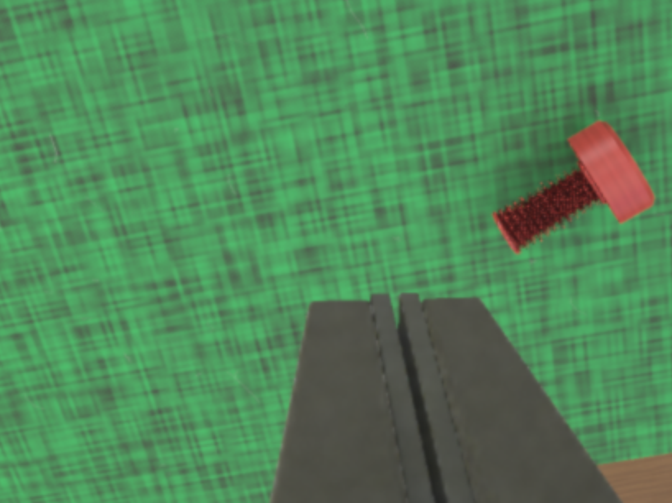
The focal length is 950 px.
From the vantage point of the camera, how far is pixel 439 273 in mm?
404

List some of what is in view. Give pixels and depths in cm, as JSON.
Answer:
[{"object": "bolt", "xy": [593, 181], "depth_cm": 35.6}]

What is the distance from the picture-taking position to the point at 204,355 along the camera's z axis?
42.0cm

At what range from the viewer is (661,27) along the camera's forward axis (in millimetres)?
357

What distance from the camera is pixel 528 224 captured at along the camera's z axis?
36.5cm

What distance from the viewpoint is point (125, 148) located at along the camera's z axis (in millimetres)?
373

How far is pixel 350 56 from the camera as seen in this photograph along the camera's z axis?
358 millimetres

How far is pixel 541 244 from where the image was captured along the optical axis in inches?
15.70
